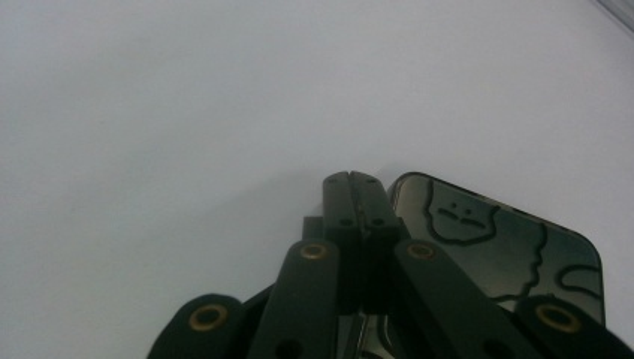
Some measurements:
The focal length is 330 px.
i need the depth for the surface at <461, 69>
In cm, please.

14.6 centimeters.

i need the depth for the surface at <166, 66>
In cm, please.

12.0 centimeters.

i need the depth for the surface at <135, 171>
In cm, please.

10.5 centimeters.

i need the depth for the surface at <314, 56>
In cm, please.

13.4 centimeters.

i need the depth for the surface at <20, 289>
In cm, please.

8.9 centimeters.

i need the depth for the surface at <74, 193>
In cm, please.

10.0 centimeters.

